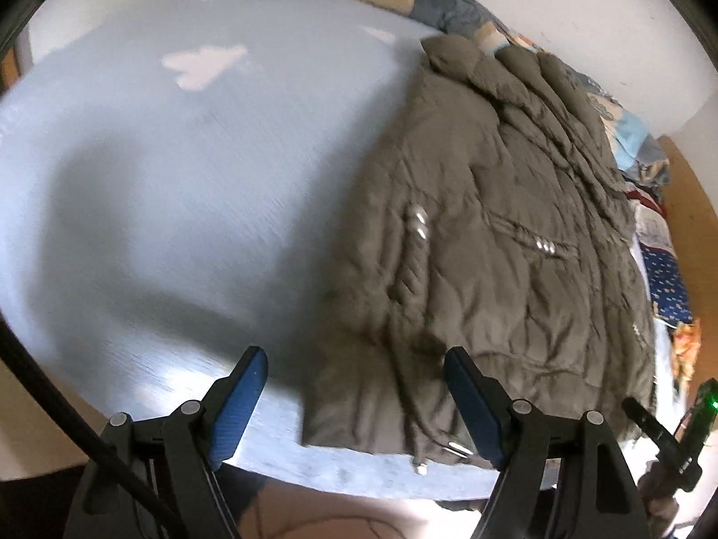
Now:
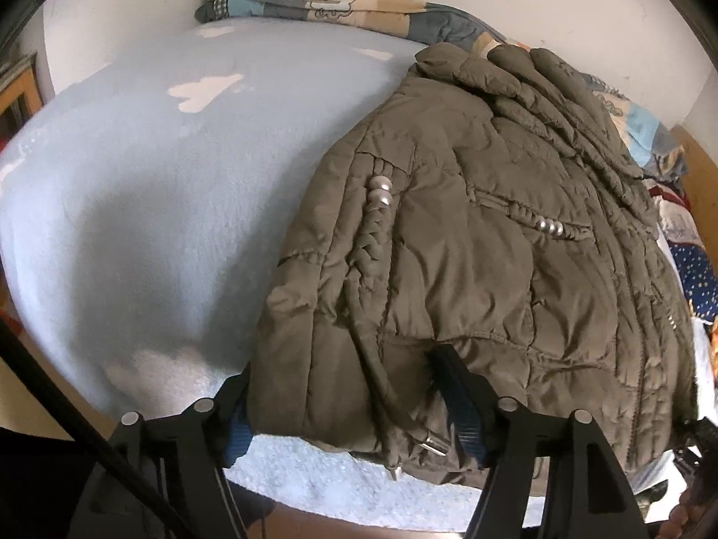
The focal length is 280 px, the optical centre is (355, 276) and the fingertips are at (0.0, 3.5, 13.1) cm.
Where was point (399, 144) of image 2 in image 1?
[428, 169]
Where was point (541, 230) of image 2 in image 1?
[537, 250]
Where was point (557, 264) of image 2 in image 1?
[548, 284]
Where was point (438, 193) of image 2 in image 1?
[461, 220]
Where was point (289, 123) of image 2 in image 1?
[306, 116]
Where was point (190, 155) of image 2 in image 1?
[201, 148]
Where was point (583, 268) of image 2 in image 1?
[566, 285]
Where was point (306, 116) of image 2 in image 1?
[323, 109]
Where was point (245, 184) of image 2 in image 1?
[271, 190]
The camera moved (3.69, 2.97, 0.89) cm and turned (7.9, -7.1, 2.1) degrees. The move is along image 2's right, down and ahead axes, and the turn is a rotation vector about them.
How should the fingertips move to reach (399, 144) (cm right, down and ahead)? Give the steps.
In image 1: (428, 169)
Lens distortion: small
Corrected for the turn = (428, 169) rotated by (-7.9, 7.1, -2.1) degrees = (459, 205)
Shift in y = 205 - 144 = 61 px
Pixels from centre = 205 - 276 = -71 px
Depth = (focal length * move down - pixels from centre * move ahead) / shift = (280 * 2.97 - (-71) * 0.89) / 61 = (831.6 - (-63.19)) / 61 = 894.79 / 61 = 14.7 cm
Right of the camera ≈ 2.5 cm
Down from the camera ≈ -7.6 cm
Offset = (right, down, depth) - fingertips = (2.5, -7.6, 14.7) - (0.0, 3.5, 13.1) = (2.5, -11.1, 1.6) cm
Would closing now pinch that exact spot? no
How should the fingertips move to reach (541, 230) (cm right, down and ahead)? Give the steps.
In image 1: (537, 250)
Lens distortion: large, but it mostly cancels out here
Corrected for the turn = (537, 250) rotated by (-7.9, 7.1, -2.1) degrees = (589, 280)
Shift in y = 280 - 230 = 50 px
Pixels from centre = 280 - 276 = 4 px
Depth = (focal length * move down - pixels from centre * move ahead) / shift = (280 * 2.97 - 4 * 0.89) / 50 = (831.6 - 3.56) / 50 = 828.04 / 50 = 16.6 cm
Right of the camera ≈ 13.4 cm
Down from the camera ≈ -3.3 cm
Offset = (right, down, depth) - fingertips = (13.4, -3.3, 16.6) - (0.0, 3.5, 13.1) = (13.4, -6.8, 3.5) cm
Would closing now pinch that exact spot? no
